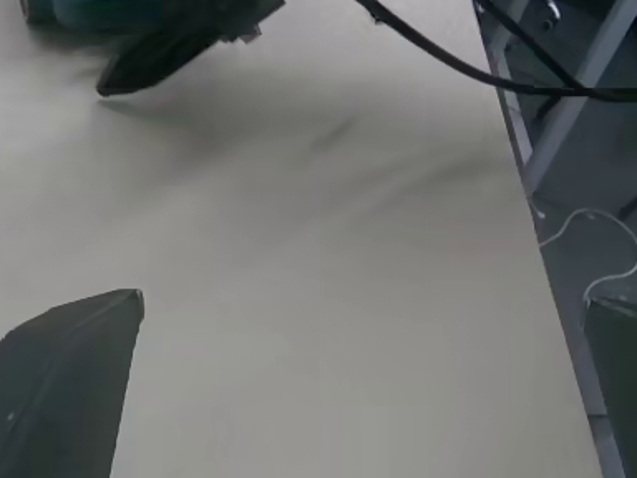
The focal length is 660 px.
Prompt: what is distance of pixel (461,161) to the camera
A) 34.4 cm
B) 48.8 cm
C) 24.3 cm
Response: A

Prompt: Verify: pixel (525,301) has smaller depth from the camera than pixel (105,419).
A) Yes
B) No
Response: B

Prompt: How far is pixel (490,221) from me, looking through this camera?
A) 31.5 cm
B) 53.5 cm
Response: A

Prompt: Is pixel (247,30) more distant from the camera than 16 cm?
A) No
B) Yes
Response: B

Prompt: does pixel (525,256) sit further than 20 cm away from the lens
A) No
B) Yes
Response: B

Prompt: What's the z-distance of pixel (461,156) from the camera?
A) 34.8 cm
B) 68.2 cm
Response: A

